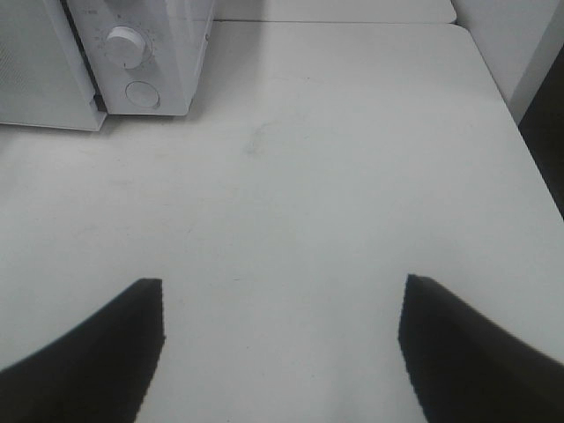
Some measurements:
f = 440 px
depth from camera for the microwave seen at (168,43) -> Roughly 44.3 centimetres from the viewpoint.
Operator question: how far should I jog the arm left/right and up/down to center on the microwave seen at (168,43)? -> Move 10.7 centimetres to the left and 5.5 centimetres up.
